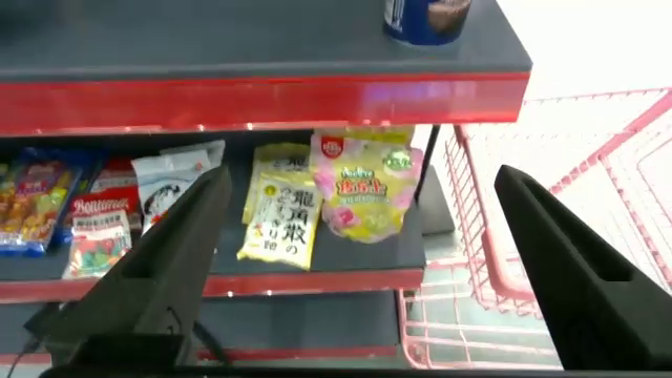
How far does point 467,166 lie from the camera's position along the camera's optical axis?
0.498 metres

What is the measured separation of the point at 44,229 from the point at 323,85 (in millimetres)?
657

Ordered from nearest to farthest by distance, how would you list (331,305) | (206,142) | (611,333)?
(611,333), (206,142), (331,305)

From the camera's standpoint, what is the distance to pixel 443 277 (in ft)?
3.389

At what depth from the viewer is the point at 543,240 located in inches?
3.76

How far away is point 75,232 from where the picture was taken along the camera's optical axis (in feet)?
2.055

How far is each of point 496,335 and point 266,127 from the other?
96.7cm

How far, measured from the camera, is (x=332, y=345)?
36.14 inches

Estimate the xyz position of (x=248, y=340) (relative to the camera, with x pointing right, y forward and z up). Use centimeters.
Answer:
(-23.1, 92.6, -40.7)

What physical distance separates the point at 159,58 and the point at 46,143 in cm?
65.9

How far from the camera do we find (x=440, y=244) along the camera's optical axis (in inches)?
45.01

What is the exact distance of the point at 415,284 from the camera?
2.059ft

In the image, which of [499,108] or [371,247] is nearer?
[499,108]

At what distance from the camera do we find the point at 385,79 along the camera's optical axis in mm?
258

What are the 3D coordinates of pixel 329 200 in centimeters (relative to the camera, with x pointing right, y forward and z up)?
(-0.9, 58.0, -1.8)

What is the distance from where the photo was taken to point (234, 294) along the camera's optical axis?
63.7cm

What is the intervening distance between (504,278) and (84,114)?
16.89 inches

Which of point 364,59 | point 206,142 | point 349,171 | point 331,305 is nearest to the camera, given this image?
point 364,59

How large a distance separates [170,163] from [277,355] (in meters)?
0.594

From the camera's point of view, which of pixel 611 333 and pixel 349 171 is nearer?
pixel 611 333

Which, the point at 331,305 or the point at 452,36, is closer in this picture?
the point at 452,36

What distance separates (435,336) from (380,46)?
2.814 ft

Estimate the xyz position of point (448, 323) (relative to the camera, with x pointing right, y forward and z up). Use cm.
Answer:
(31.3, 94.5, -36.9)
